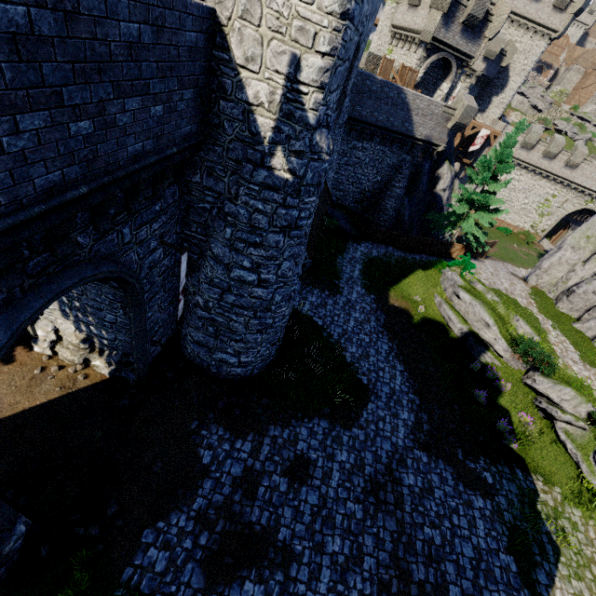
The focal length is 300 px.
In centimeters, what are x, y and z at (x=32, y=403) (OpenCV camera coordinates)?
(-893, 355, 1001)

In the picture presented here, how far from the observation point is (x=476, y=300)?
18438 millimetres

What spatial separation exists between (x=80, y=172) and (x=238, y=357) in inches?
344

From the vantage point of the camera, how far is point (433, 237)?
3019cm

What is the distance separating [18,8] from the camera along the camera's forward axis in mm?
3016

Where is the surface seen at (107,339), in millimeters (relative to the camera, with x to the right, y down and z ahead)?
(-6625, 1442, 10367)

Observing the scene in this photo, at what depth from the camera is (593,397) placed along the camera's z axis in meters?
15.5

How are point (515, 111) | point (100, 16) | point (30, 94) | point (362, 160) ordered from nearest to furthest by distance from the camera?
point (30, 94) → point (100, 16) → point (362, 160) → point (515, 111)

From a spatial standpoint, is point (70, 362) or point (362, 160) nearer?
point (70, 362)

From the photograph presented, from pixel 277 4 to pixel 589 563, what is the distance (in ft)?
65.8

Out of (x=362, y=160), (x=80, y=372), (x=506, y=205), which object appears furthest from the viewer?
(x=506, y=205)

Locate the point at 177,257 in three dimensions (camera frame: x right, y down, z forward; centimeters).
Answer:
(-424, -142, 1047)

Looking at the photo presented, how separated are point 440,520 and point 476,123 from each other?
141 ft

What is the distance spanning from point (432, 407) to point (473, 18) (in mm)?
27710

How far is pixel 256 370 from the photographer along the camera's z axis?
1275cm

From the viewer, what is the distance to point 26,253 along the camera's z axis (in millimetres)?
4715

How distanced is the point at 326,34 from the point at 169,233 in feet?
21.2

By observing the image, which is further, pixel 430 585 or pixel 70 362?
pixel 70 362

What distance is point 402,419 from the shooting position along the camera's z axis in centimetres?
1355

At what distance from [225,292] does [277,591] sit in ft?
28.7

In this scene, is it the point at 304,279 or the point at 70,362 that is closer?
the point at 70,362

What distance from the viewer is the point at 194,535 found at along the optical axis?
28.2 feet

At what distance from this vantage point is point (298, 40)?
20.8 feet
